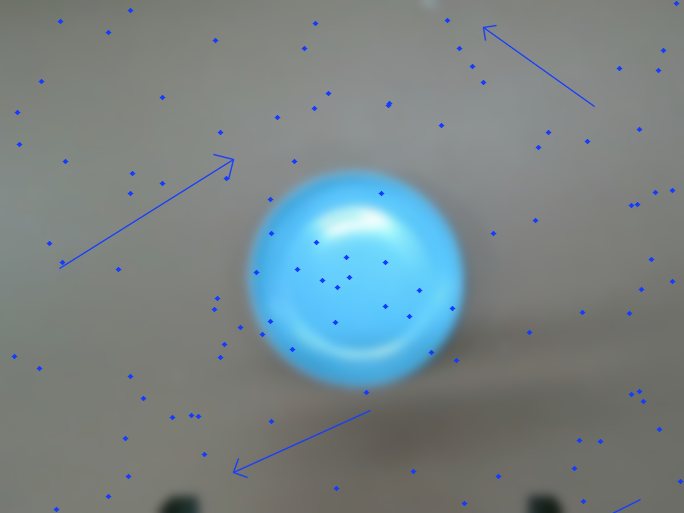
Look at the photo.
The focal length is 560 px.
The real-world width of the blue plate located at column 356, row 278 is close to 19.9cm.
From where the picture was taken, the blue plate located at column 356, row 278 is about 52.8cm away.
